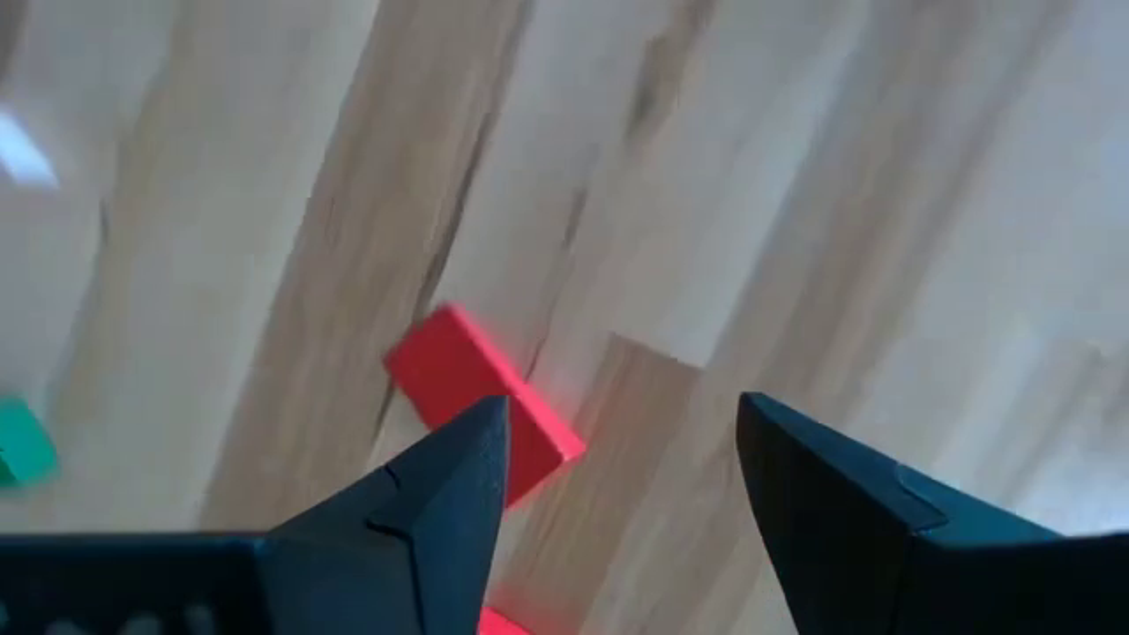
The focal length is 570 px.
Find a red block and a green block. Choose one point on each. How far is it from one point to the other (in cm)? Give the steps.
Red block: pixel (448, 369), depth ~ 17.1 cm
Green block: pixel (25, 441), depth ~ 17.1 cm
Gap across the image ~ 13.0 cm
Depth gap = 17.1 - 17.1 = 0.0 cm
Total distance = sqrt(gap across the image**2 + depth gap**2) = sqrt(13.0**2 + 0.0**2) = 13.0 cm
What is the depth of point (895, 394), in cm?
19.0
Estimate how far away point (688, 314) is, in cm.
18.1
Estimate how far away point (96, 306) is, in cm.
16.9
